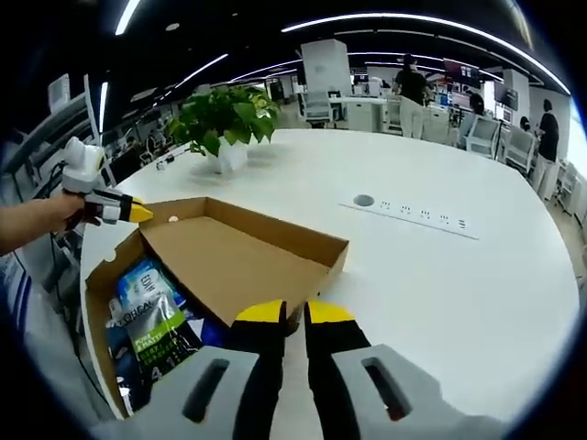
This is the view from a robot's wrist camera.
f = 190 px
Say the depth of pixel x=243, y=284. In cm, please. 18.6 centimeters
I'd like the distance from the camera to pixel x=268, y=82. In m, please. 4.958 meters
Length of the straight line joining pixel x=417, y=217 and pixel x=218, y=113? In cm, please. 54.7 centimeters
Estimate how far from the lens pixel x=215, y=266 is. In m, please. 0.206 meters
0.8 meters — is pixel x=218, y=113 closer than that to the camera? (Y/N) Y
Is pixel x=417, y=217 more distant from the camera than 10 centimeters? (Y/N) Y
